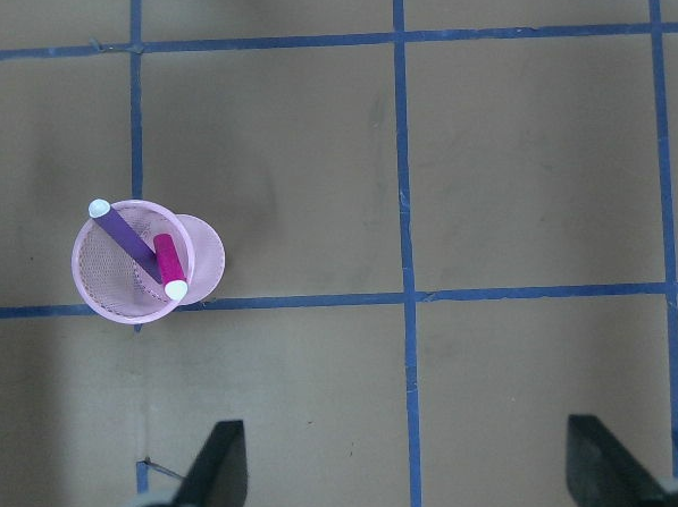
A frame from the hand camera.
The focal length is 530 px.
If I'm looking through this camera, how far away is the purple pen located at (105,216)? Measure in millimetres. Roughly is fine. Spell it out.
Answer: Three hundred forty-nine millimetres.
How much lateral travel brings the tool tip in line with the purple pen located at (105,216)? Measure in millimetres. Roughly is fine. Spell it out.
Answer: Left: one hundred eighty-three millimetres.
